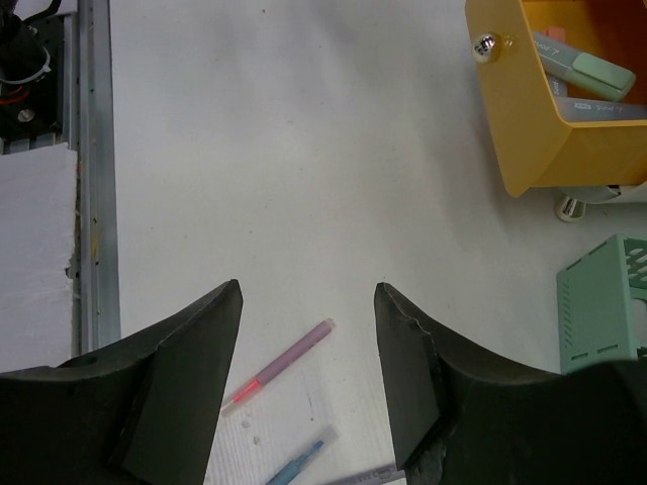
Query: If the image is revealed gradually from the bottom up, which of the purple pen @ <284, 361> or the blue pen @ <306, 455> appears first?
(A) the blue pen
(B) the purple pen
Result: A
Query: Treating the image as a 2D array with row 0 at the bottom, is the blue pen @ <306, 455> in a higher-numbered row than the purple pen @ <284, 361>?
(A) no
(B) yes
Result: A
